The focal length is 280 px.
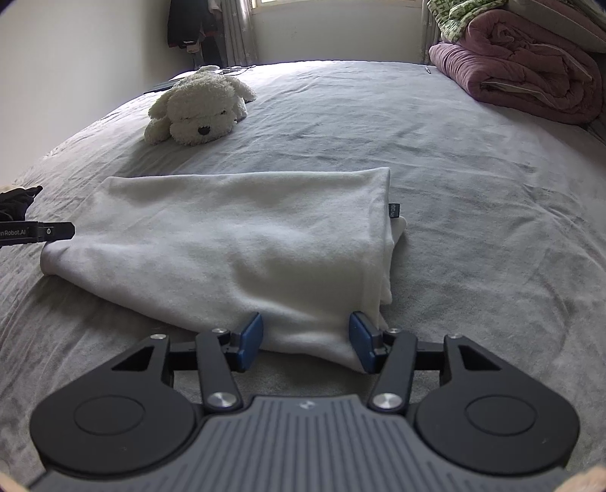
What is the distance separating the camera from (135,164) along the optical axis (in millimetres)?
410

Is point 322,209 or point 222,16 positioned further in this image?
point 222,16

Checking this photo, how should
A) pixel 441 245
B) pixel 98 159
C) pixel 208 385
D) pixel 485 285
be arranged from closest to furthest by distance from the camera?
pixel 208 385 → pixel 485 285 → pixel 441 245 → pixel 98 159

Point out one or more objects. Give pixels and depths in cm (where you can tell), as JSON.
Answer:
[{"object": "small dark label", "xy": [394, 210]}, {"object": "grey bed sheet", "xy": [473, 212], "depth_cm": 24.1}, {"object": "folded white fleece garment", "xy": [234, 242], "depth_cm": 20.3}]

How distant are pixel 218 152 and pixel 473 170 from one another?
0.356 meters

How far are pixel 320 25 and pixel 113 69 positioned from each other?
1.684 metres

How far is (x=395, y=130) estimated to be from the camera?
0.394 m

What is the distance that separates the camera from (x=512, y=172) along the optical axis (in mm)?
289

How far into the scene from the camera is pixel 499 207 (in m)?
0.242

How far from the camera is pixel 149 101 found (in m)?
0.968

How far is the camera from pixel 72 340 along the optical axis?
0.166 m

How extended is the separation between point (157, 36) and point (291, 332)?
268.4 cm

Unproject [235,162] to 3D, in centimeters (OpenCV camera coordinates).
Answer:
(-9.1, -11.8, 35.5)

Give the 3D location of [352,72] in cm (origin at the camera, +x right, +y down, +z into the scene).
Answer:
(16.9, -62.8, 83.6)

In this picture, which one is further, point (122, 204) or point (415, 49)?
point (415, 49)

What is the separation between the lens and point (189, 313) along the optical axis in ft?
0.556

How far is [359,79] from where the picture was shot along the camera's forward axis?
2.400ft

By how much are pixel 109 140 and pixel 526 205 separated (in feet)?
2.928
